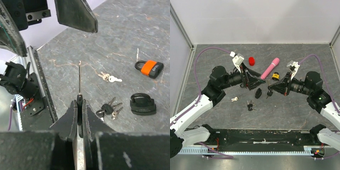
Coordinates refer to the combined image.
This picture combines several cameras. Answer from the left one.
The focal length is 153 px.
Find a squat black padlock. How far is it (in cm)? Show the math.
Position in the image: (143, 104)
Endpoints: (130, 103), (155, 103)
Size in pixels = 155 − 130 = 25 px
Real size ≈ 5.4 cm
Distance = focal length × real size ÷ size in pixels = 153 × 5.4 ÷ 25 = 33.0 cm
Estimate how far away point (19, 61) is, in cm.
74.8
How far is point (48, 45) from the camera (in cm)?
72.1
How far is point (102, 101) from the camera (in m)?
0.446
